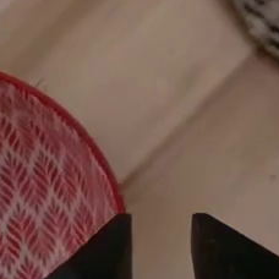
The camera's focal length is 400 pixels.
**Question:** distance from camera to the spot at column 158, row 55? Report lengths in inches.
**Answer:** 7.3 in.

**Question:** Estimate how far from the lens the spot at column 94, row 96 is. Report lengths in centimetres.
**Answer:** Looks like 17.9 cm.

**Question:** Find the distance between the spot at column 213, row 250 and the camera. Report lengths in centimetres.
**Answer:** Roughly 8.3 cm.

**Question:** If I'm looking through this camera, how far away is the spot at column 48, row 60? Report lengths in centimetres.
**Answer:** 17.6 cm.

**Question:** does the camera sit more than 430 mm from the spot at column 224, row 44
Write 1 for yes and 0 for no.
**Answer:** 0

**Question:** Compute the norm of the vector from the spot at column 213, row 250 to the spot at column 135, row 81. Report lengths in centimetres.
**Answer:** 11.3 cm or so.

